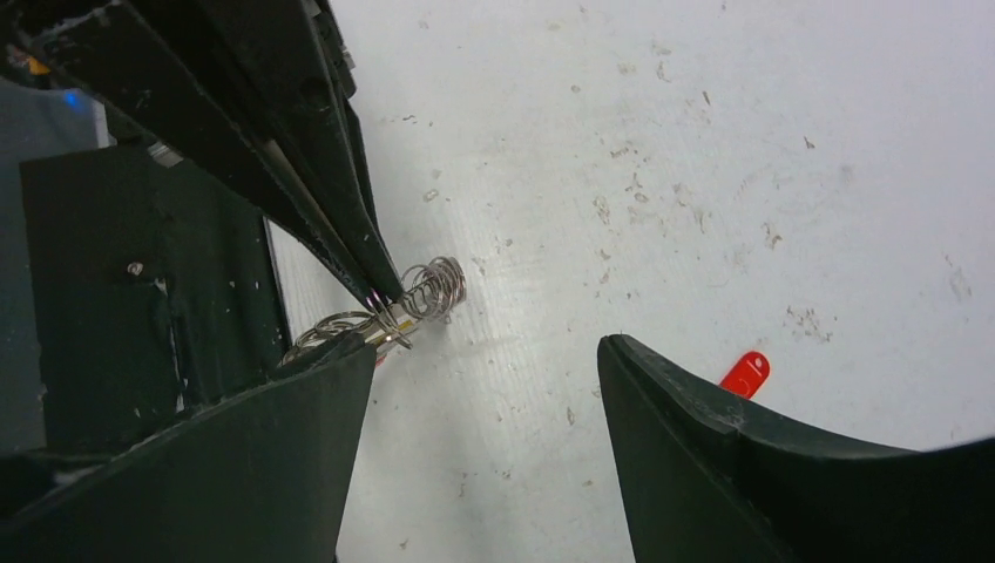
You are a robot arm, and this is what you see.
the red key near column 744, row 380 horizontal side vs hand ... Right.
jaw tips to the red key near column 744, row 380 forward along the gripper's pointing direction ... 88 millimeters.
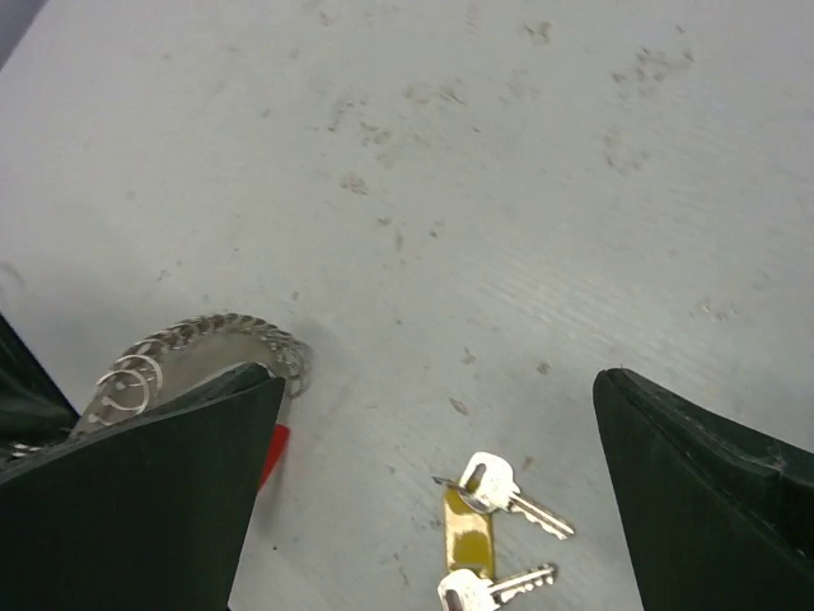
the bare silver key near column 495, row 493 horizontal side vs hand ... Right.
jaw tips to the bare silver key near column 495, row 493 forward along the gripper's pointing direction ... 12 millimeters.
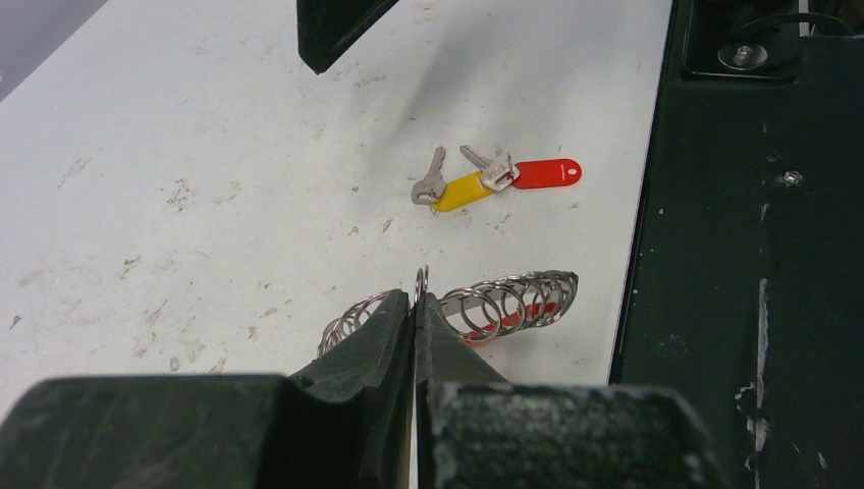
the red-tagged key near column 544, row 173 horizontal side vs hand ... Right.
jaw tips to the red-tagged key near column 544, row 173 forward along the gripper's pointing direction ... 149 millimeters.
